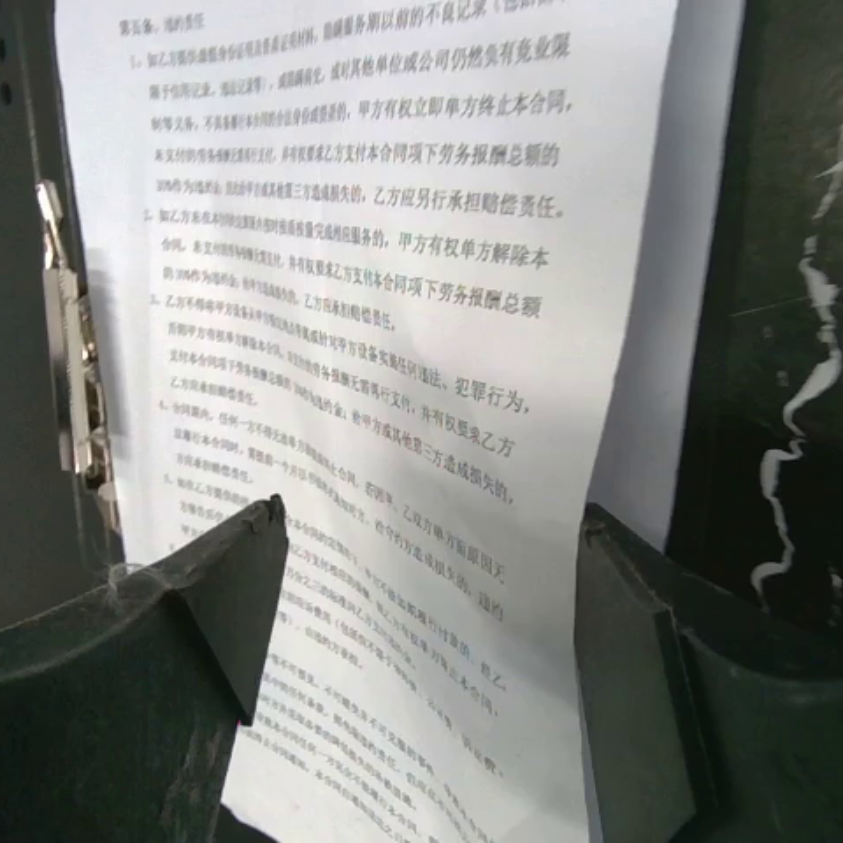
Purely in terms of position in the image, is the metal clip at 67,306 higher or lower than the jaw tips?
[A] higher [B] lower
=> A
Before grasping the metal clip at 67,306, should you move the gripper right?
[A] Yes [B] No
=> B
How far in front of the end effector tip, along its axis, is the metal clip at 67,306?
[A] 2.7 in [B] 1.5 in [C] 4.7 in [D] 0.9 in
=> C
